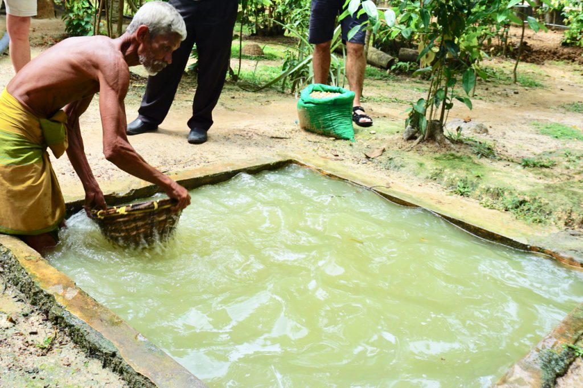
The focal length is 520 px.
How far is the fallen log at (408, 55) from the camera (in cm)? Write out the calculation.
Edge pixels: (398, 54), (418, 54)
Actual size ≈ 38.0 cm
Apparent size = 418 - 398 = 20 px
Depth = focal length × actual size / apparent size = 520 × 38.0 / 20 = 988.0 cm
